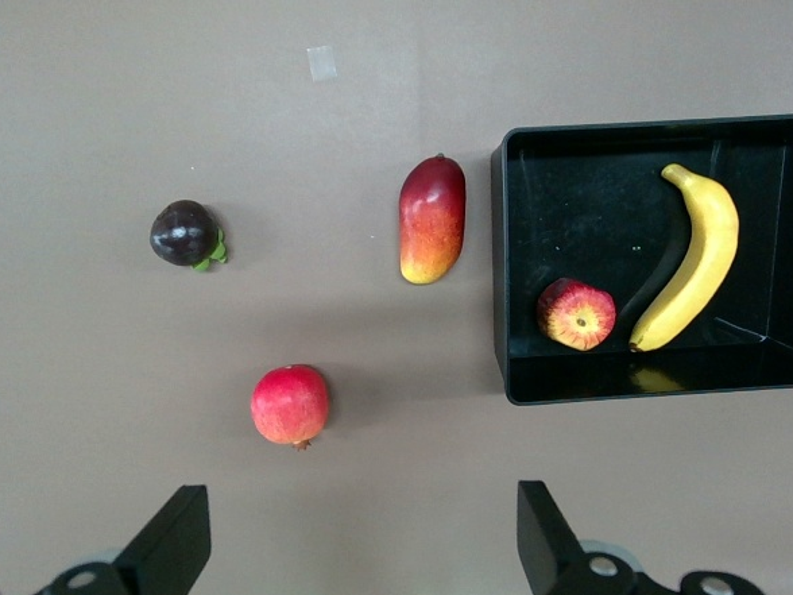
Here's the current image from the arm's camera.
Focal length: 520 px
If x increases rightward in the image, is the image x of the pomegranate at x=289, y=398 minus the image x of the red streaked fruit at x=576, y=312 positive or negative? -> Negative
If the arm reached for the image centre instead of the red streaked fruit at x=576, y=312, which way would it need to shift to reach the red streaked fruit at x=576, y=312, left or right? -> Right
Hooking the box at x=585, y=209 and towing it leftward across the picture would take it which way, away from the centre or toward the centre? -> Toward the centre
